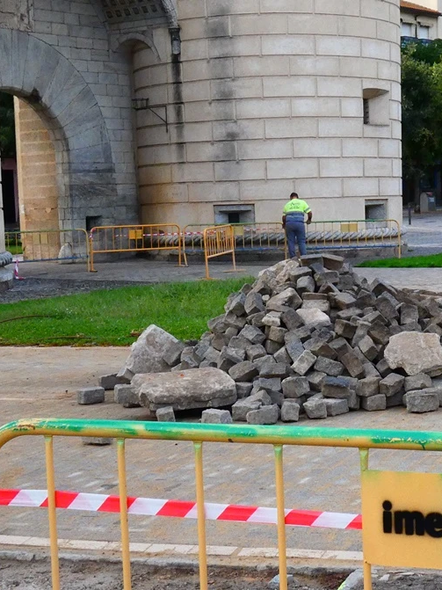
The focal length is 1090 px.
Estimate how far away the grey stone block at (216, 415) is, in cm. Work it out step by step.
Endpoints: (200, 419), (232, 419)
Real span ≈ 24.7 cm
Span in pixels = 232 − 200 = 32 px
Depth = focal length × real span / span in pixels = 1090 × 24.7 / 32 = 841.3 cm
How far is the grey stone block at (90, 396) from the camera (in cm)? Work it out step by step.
Endpoints: (76, 397), (105, 394)
Real span ≈ 25.2 cm
Span in pixels = √((105 − 76)² + (397 − 394)²) = 29 px
Depth = focal length × real span / span in pixels = 1090 × 25.2 / 29 = 947.2 cm
